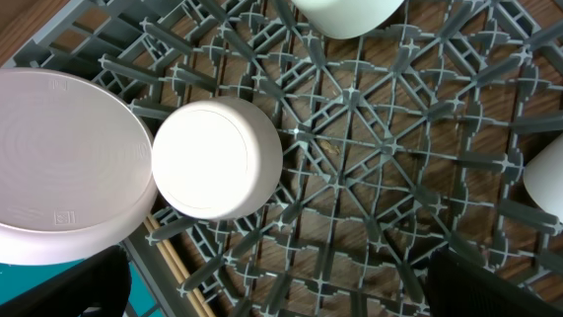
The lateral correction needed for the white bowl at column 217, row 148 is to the left.
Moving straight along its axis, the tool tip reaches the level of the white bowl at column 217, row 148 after 16 cm.
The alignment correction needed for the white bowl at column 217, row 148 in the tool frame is 5 cm to the left and 4 cm down.
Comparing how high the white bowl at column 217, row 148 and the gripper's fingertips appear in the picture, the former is higher.
